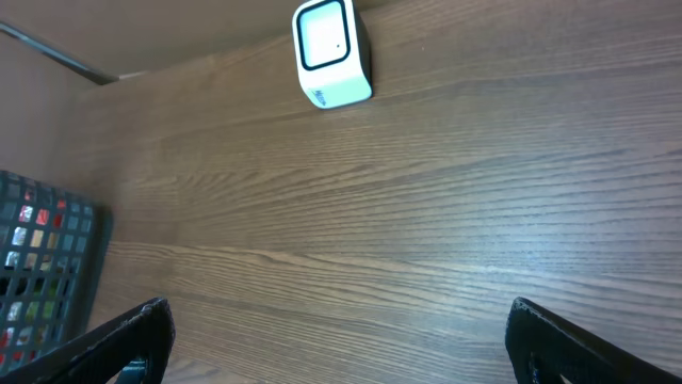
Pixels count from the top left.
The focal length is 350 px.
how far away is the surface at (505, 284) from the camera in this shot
13.5 in
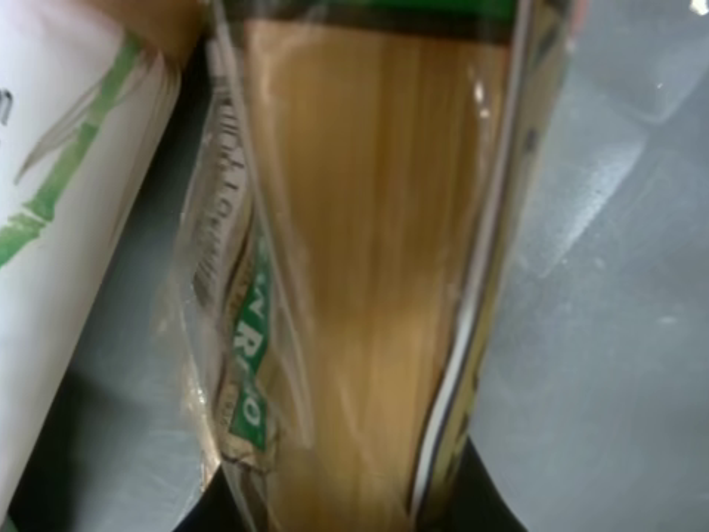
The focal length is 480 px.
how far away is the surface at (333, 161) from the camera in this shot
3.2 in
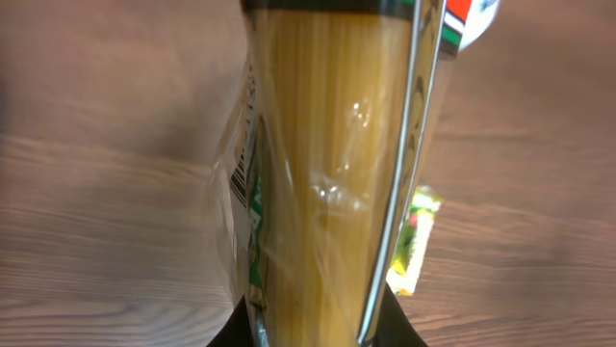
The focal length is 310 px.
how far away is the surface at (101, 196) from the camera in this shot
13.5 in
